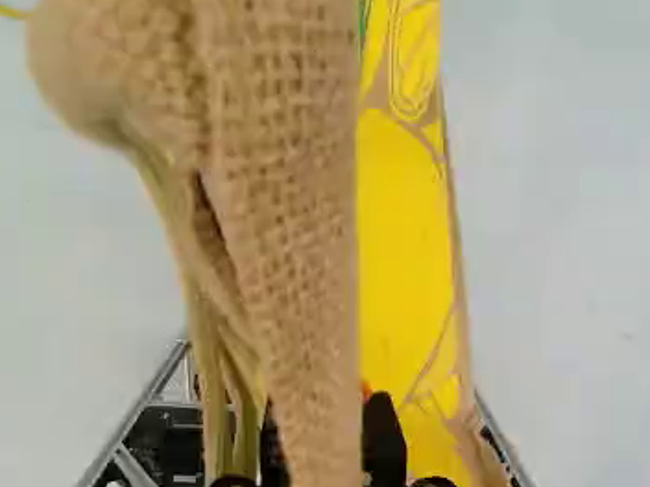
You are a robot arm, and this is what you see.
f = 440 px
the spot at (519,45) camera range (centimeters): 81
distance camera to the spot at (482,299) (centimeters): 92
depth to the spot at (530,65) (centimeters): 81
